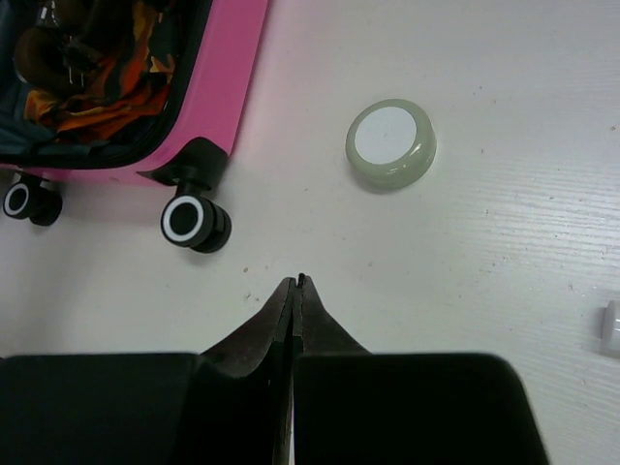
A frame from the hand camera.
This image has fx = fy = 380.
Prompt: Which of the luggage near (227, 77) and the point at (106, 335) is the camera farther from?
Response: point at (106, 335)

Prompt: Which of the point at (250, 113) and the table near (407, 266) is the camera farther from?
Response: point at (250, 113)

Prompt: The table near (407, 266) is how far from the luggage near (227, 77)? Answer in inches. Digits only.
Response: 10.1

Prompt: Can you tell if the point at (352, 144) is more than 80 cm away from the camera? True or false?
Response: False

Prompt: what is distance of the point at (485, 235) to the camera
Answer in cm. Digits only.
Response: 29.2

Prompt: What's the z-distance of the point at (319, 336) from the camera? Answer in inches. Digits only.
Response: 3.4

